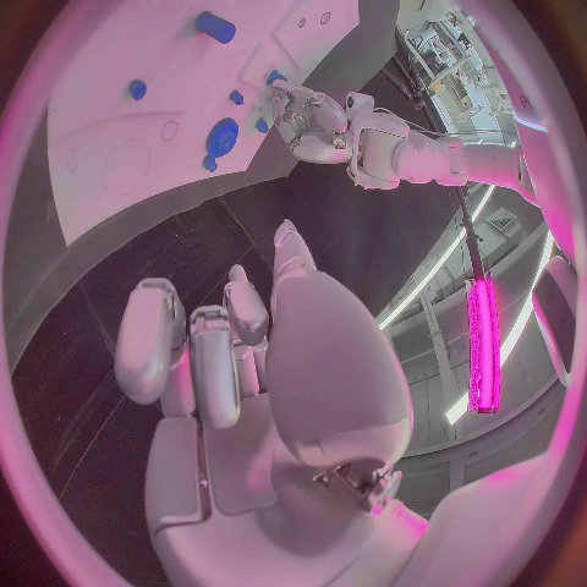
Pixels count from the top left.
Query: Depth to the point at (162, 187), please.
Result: approximately 0.186 metres
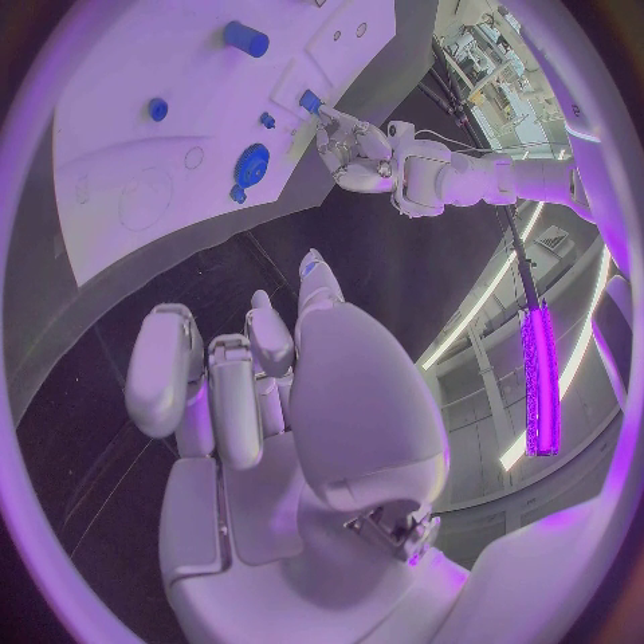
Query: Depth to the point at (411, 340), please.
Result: approximately 1.149 metres
